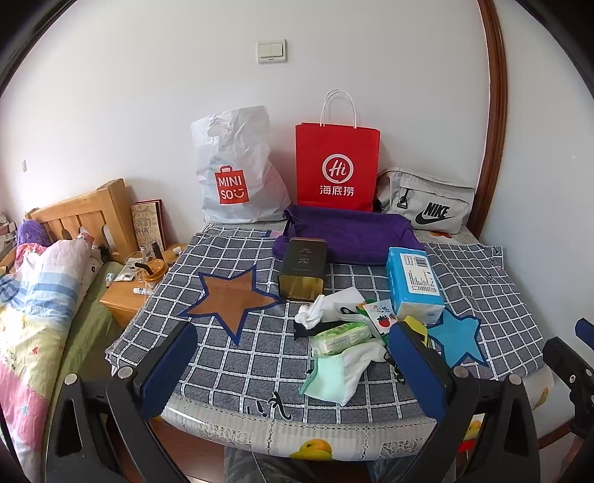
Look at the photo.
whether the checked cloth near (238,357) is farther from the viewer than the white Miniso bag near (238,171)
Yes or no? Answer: No.
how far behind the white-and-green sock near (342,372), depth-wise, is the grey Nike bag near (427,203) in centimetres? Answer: Roughly 32.1 cm.
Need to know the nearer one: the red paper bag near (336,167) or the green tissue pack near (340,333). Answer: The green tissue pack.
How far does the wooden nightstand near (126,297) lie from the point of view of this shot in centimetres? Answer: Roughly 63.7 cm.
